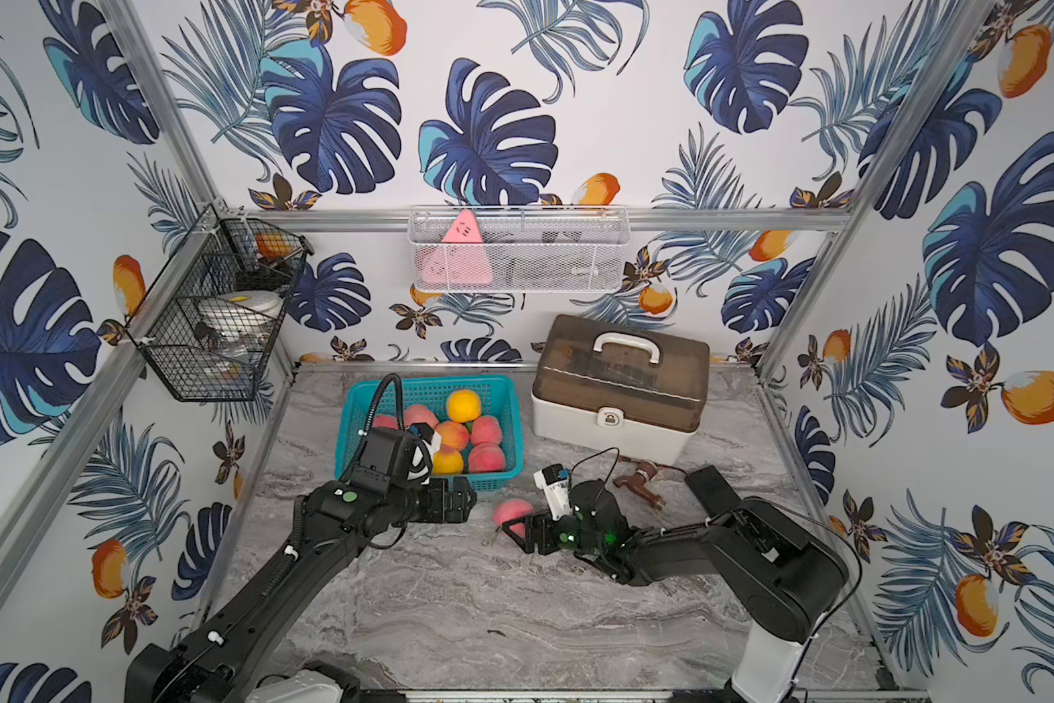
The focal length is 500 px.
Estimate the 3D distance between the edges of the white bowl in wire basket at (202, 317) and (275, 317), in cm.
11.6
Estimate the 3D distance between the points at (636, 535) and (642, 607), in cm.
20.6
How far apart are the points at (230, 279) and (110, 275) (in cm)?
25.2
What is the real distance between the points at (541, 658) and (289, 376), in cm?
89.2
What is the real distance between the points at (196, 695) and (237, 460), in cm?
75.3
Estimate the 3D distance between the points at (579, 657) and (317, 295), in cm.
91.3
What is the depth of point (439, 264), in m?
0.894
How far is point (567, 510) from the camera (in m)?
0.879
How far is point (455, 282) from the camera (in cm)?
92.2
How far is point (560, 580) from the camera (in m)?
0.902
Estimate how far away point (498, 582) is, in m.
0.901
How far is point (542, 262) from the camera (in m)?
0.972
